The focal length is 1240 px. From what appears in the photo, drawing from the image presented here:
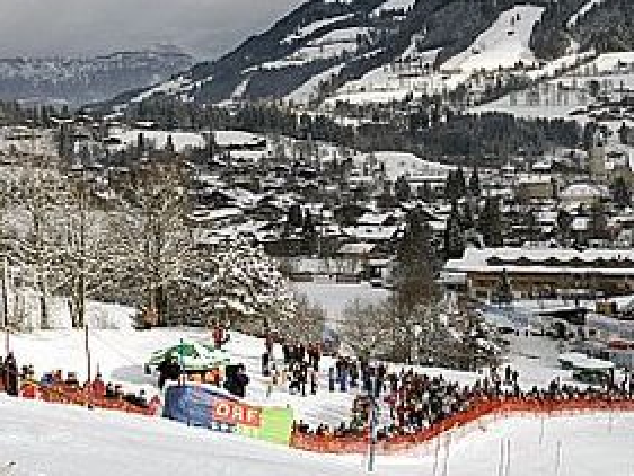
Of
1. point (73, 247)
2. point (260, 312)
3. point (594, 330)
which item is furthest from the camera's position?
point (594, 330)

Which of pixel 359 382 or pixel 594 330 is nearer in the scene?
pixel 359 382

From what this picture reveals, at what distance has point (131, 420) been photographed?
2115 cm

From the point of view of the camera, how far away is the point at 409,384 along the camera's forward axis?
38.2 m

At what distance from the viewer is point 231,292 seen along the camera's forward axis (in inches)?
2095

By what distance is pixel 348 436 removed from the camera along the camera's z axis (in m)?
27.5

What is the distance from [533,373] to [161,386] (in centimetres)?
2929

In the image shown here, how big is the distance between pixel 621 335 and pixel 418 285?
12.9 metres

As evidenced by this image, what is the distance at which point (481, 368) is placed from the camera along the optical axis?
5788 centimetres

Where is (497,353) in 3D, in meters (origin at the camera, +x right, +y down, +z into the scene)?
(9.08, 5.78, 62.83)

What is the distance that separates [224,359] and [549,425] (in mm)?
10143

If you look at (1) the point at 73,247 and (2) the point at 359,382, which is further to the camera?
(1) the point at 73,247

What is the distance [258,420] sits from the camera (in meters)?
25.2

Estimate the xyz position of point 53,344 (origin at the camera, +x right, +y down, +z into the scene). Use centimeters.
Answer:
(-795, 319, 3742)

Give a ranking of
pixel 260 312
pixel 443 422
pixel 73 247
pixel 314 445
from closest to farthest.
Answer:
pixel 314 445
pixel 443 422
pixel 73 247
pixel 260 312

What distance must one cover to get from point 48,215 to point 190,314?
1056cm

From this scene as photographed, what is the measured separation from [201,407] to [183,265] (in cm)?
2502

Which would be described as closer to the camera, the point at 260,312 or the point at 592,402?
the point at 592,402

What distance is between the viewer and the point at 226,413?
2506 centimetres

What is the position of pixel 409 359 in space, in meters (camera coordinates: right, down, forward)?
(4.32, 5.69, 58.37)

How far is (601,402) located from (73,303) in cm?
1890

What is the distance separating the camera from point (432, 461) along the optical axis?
2856 centimetres

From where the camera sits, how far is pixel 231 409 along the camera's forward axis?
2507 cm
